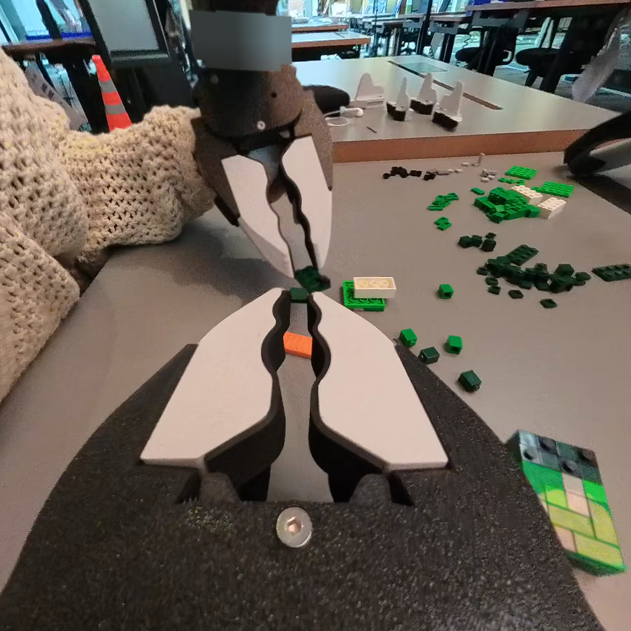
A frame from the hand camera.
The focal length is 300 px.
Ranking the point at 4,297 and the point at 478,424 by distance from the camera, which comes out farther?
I think the point at 4,297.
what is distance of the point at 480,353 to the camera
22.0 centimeters or so.
What is the direct line distance between the point at 4,297 and the point at 178,591?
Best guess: 20.4 centimeters.
Can you tell if the point at 178,591 is closer to the camera than the point at 116,183?
yes
which is deeper the point at 83,307 or the point at 342,355
The point at 83,307, I'd say.
Estimate the real-world distance between the point at 342,355 and the point at 480,353.
Approximately 16.8 centimeters.
